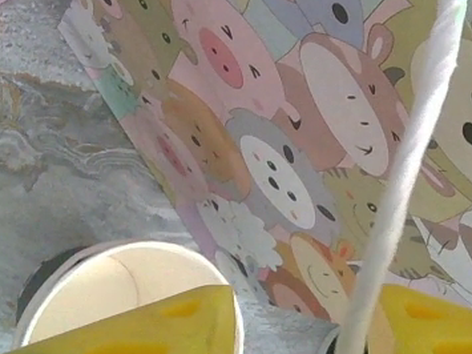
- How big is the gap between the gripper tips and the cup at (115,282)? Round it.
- 24 centimeters
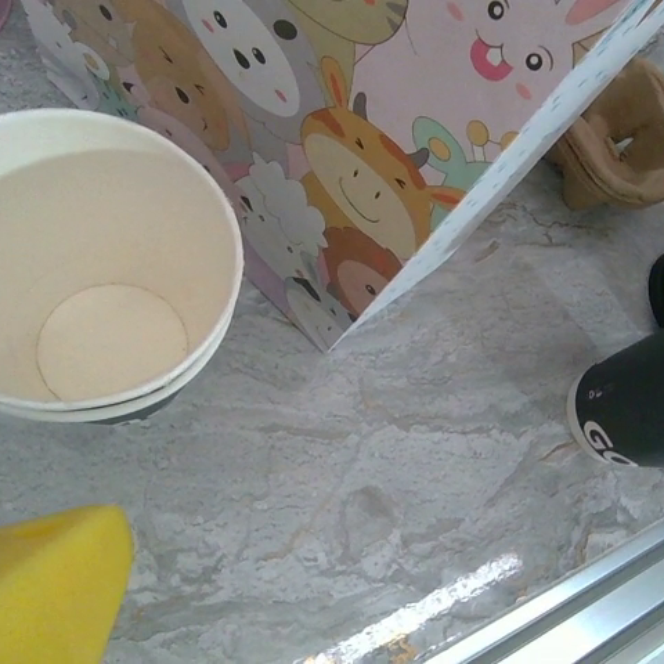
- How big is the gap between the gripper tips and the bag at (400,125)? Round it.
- 11 centimeters
